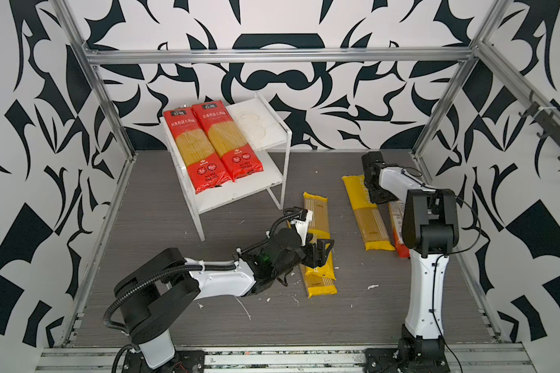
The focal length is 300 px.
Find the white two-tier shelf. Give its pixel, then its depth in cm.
(268, 134), 81.6 cm
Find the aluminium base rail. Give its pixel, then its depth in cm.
(56, 367), 76.5 cm
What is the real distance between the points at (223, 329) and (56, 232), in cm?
53.6
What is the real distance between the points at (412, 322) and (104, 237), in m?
0.964
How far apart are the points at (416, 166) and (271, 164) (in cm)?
65.6
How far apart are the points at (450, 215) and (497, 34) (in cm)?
64.6
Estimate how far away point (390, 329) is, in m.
0.821
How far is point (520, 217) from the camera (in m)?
0.796
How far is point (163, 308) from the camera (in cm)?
45.1
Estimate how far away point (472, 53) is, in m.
0.940
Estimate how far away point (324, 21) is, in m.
0.897
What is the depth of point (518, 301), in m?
0.802
